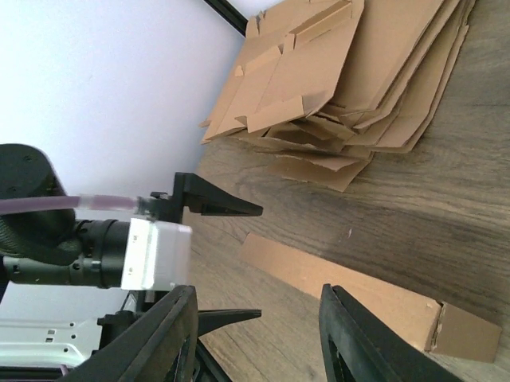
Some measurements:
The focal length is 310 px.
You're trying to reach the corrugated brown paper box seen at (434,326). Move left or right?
right

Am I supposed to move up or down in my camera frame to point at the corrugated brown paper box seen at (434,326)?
down

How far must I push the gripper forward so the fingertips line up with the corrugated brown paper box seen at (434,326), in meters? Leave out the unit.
0.060

